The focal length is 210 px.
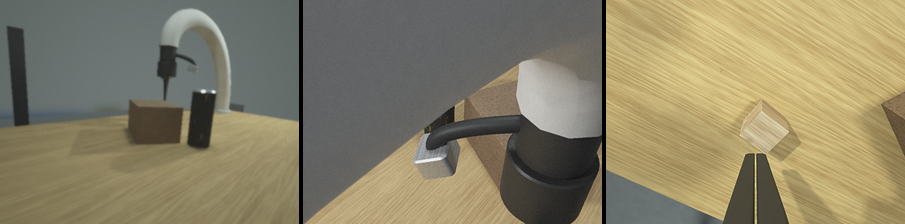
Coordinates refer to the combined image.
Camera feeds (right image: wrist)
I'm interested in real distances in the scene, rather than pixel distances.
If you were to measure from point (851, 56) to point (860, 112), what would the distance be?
5.4 cm

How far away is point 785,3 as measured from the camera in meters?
0.165

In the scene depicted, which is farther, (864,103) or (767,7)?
(864,103)

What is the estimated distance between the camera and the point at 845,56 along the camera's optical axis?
17.8cm

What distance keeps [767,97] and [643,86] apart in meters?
0.118

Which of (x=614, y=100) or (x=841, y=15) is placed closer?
(x=841, y=15)

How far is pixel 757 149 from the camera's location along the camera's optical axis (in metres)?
0.217

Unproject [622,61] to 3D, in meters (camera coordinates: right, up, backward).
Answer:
(-0.120, 0.046, -0.188)

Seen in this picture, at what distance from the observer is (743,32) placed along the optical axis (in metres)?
0.175

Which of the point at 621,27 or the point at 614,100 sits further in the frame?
the point at 614,100

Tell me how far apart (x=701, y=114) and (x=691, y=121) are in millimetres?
13

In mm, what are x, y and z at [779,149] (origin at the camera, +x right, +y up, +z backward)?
(26, -39, -216)

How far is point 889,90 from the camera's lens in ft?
0.615

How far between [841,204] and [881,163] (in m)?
0.066

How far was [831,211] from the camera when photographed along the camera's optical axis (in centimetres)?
24.5

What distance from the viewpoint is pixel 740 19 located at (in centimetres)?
17.1

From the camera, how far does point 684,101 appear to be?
20.0 cm
